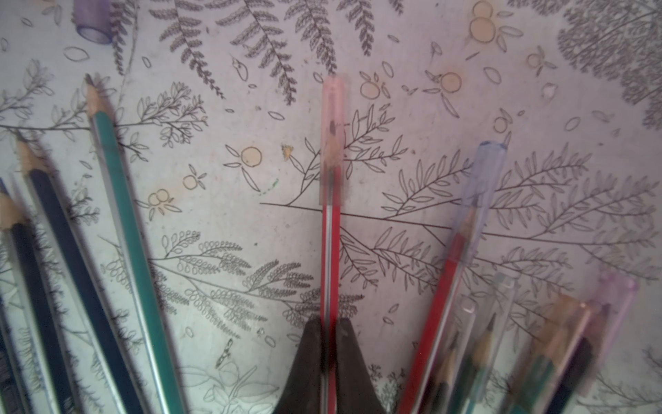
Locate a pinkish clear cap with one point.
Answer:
[332, 136]

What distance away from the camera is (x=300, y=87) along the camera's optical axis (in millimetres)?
98

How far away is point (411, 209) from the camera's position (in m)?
0.098

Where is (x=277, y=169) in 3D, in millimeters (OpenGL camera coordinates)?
(-21, 13, -98)

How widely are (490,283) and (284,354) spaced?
3.62 inches

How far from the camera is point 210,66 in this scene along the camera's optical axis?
0.097m

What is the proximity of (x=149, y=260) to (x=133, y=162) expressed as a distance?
0.128 ft

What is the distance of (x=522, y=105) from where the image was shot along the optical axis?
0.098 metres

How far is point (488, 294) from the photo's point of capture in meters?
0.098

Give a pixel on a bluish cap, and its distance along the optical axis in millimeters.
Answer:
[482, 179], 98 millimeters

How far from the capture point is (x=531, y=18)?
9.8cm

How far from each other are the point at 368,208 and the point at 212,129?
0.238 ft

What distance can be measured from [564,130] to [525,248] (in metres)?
0.050

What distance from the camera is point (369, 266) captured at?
99mm

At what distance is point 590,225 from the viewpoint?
9.9cm

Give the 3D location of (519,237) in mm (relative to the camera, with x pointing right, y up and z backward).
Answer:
(82, -14, -99)
